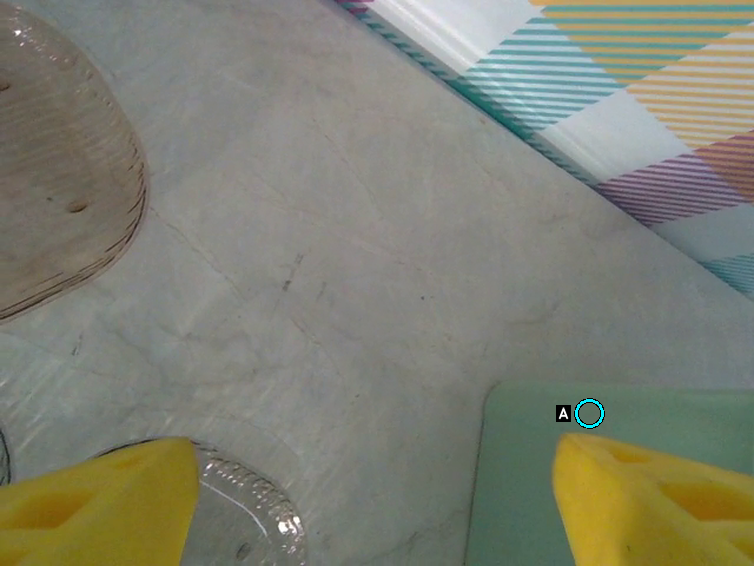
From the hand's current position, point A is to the right.
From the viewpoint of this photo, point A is 24.7 centimetres away.
